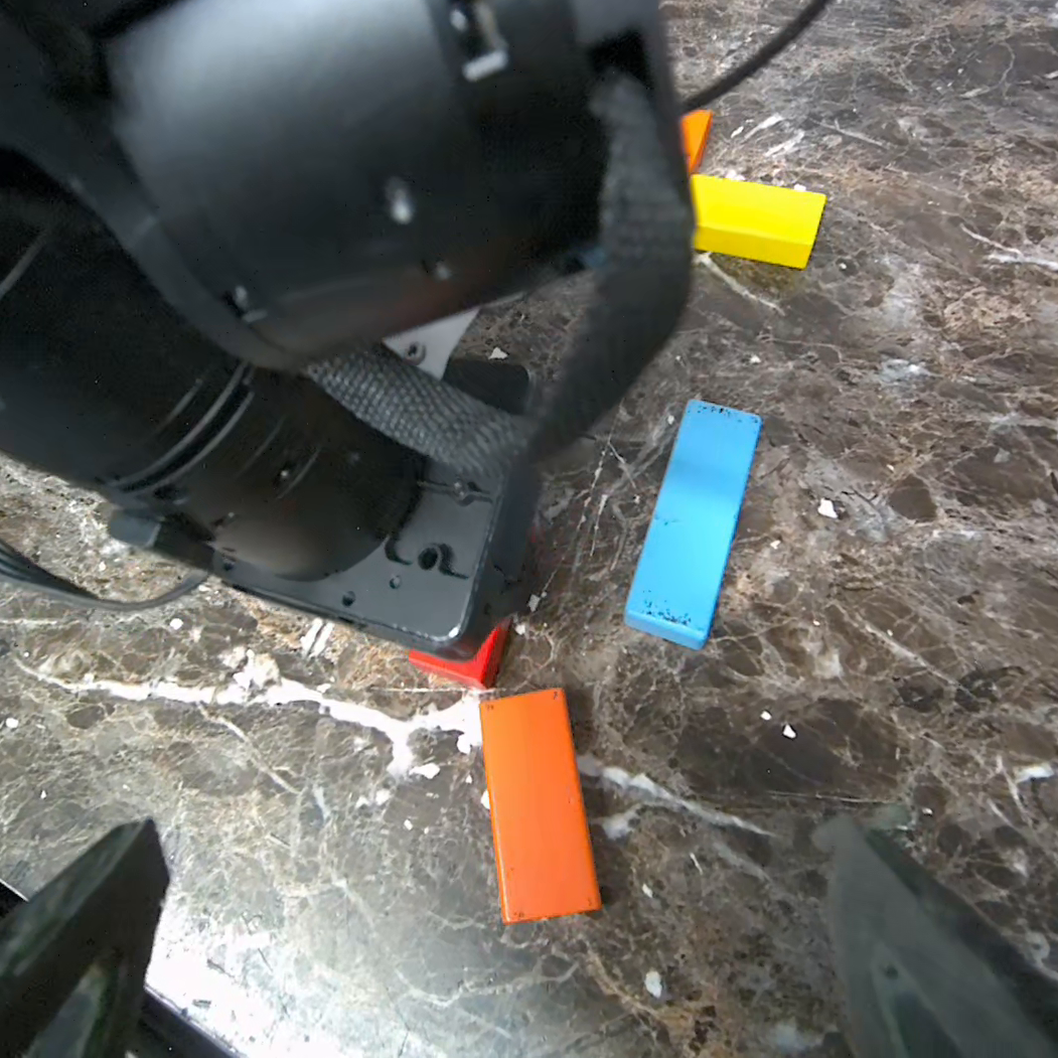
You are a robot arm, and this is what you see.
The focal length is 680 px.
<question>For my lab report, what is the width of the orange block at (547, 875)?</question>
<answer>2.9 cm.</answer>
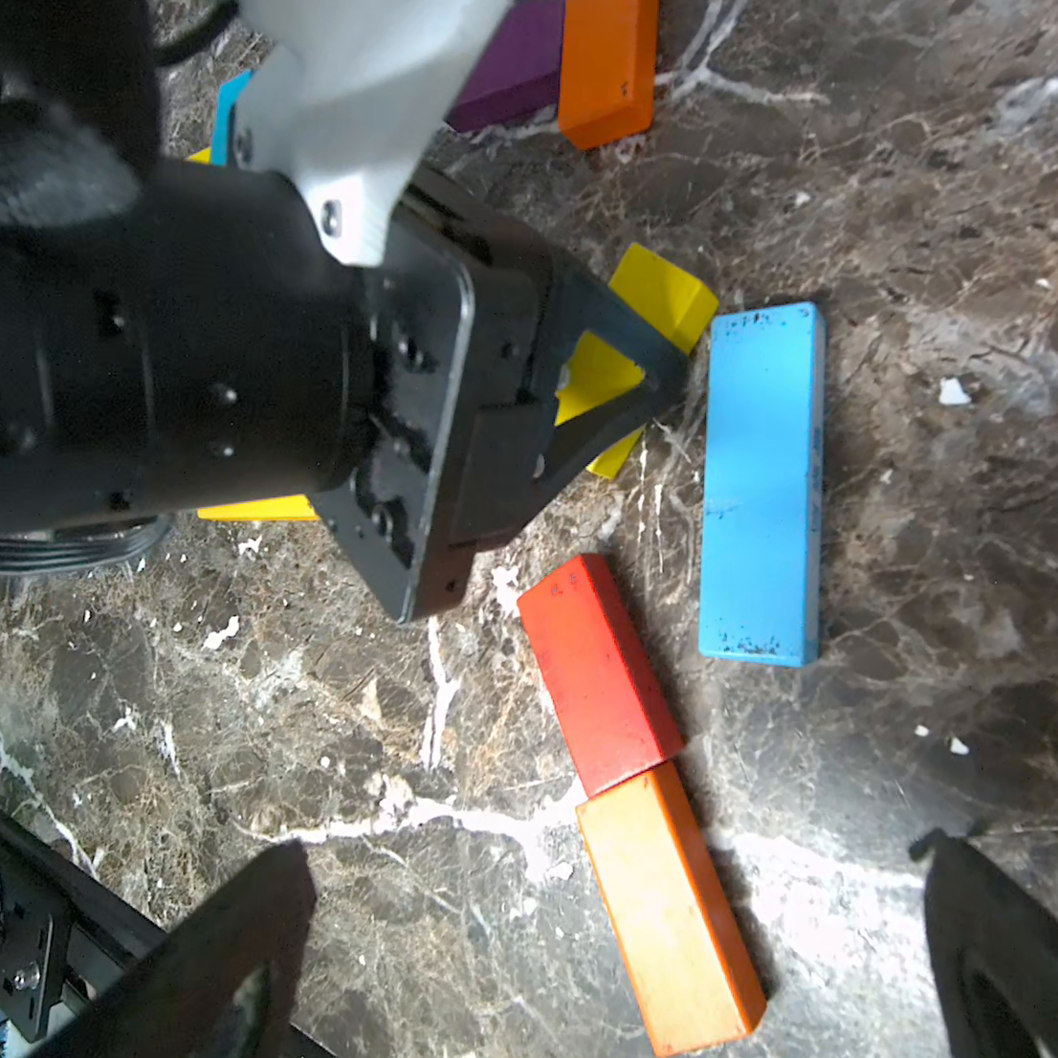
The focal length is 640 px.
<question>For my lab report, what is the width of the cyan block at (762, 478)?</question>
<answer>3.0 cm.</answer>
